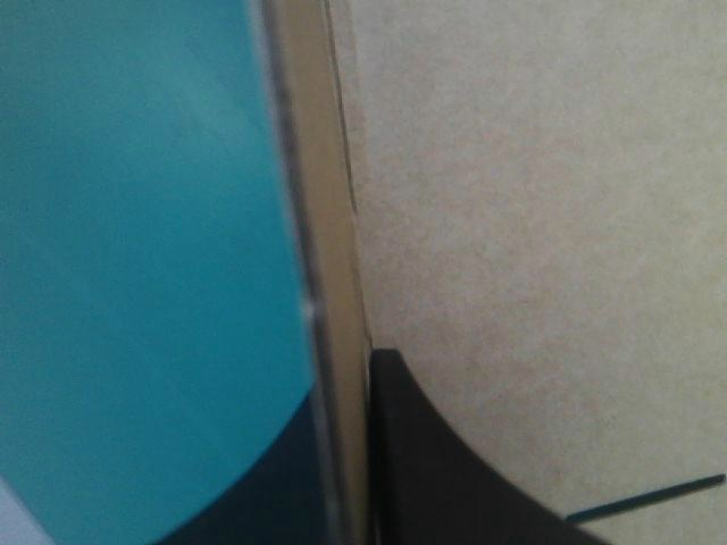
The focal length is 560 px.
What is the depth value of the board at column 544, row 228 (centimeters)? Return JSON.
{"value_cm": 22.3}
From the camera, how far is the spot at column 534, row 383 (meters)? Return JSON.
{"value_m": 0.238}
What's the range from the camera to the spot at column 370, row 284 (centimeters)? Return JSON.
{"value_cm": 25.0}
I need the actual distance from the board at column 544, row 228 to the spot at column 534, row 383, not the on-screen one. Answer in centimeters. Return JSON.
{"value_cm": 6.7}
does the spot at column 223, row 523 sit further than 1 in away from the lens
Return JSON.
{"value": true}
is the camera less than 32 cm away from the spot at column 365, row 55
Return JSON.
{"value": true}
